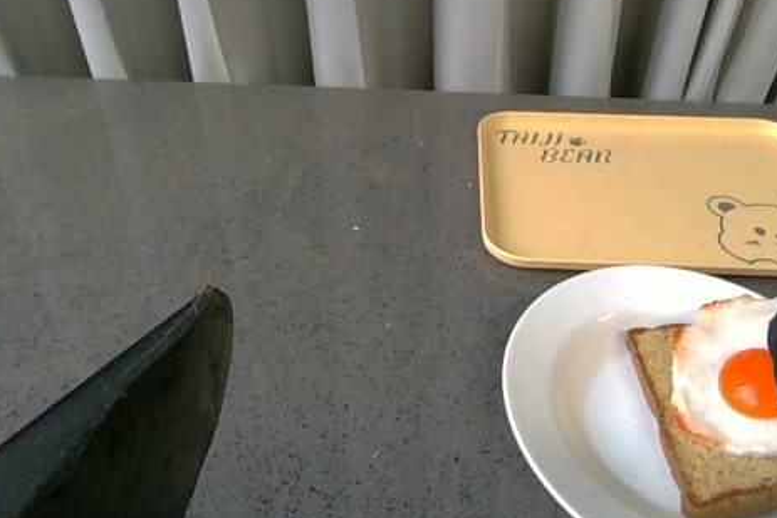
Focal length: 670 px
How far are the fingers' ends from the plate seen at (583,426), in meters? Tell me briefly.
The distance separating the plate seen at (583,426) from the fingertips is 0.302 m.
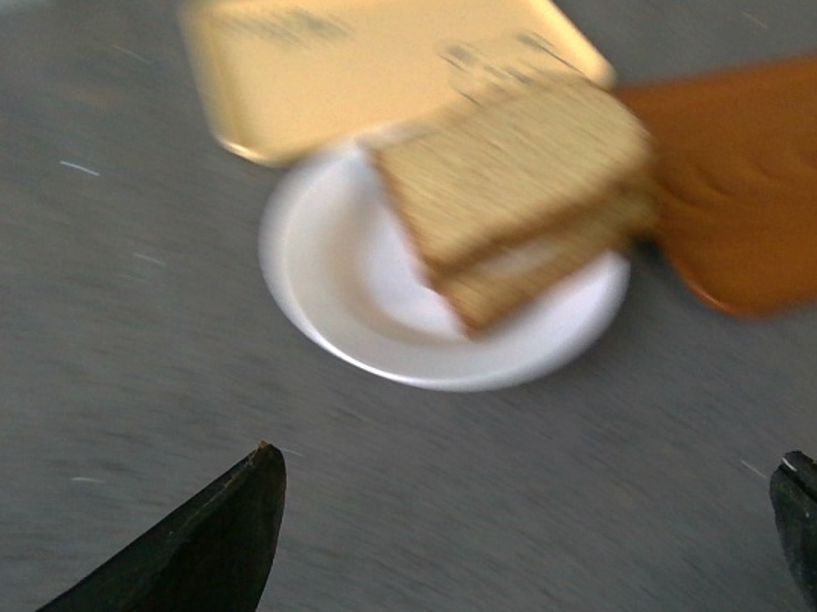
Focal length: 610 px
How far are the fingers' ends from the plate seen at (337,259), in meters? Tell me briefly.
The distance separating the plate seen at (337,259) from the fingertips is 0.262 m.
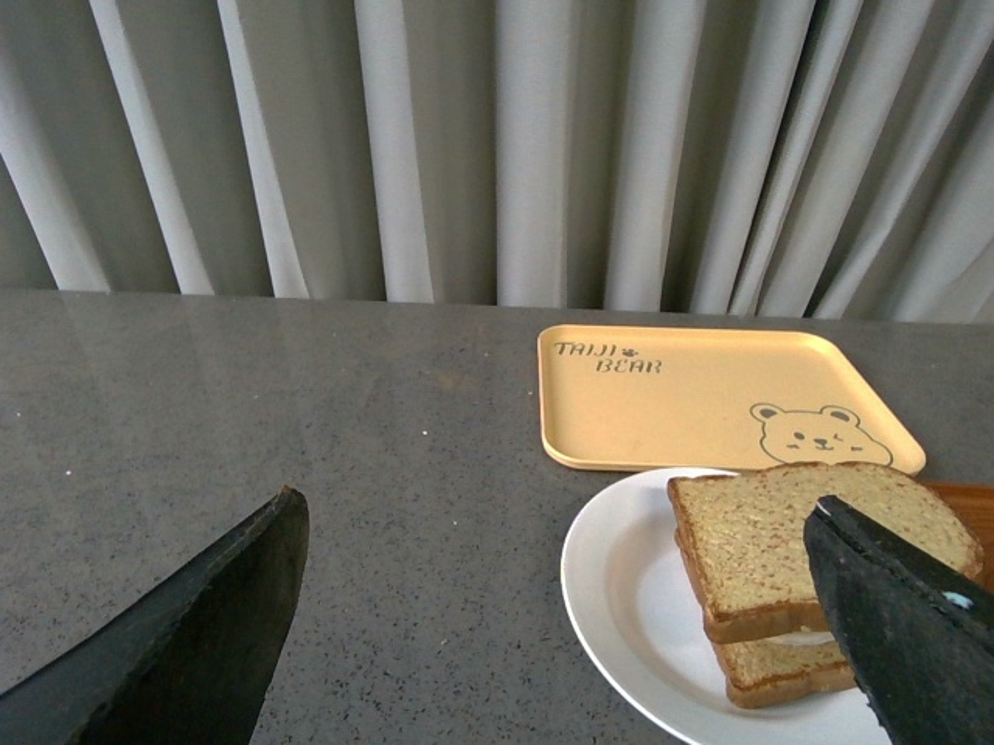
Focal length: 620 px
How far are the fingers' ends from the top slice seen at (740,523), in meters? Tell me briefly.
The distance separating the top slice seen at (740,523) from the fingertips is 0.290 m.
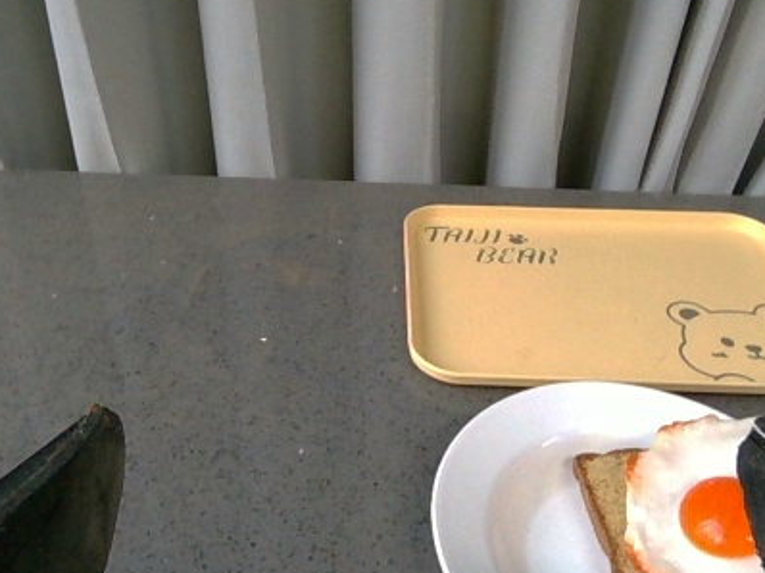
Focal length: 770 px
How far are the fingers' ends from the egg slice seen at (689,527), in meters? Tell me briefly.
The distance separating the egg slice seen at (689,527) from the fingertips is 0.273 m.
